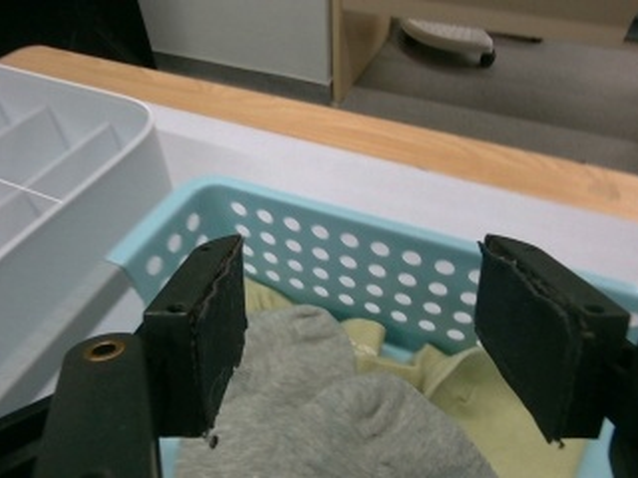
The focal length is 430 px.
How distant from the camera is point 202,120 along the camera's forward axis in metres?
0.406

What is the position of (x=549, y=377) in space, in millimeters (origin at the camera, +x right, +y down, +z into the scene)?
(40, 24, 74)

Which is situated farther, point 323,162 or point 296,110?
point 296,110

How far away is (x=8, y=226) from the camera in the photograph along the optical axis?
10.11 inches

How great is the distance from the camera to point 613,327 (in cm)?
6.7

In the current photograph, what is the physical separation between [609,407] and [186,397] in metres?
0.069

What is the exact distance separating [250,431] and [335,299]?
8.2 cm

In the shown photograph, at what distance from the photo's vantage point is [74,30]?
134.2 cm

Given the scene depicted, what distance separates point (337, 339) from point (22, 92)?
0.304 m

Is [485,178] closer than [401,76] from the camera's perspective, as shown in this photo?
Yes

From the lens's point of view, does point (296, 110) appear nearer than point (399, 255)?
No

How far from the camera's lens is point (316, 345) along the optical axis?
0.212 meters

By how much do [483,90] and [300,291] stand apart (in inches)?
61.52

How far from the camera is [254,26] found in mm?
1459

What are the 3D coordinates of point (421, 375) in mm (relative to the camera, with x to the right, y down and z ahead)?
(48, 64, 203)

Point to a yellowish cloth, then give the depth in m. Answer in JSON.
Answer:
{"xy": [437, 375], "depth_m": 0.188}

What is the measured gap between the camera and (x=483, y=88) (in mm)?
1575

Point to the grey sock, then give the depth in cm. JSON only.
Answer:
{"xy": [331, 409], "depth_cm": 17.9}

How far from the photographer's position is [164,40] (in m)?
1.641
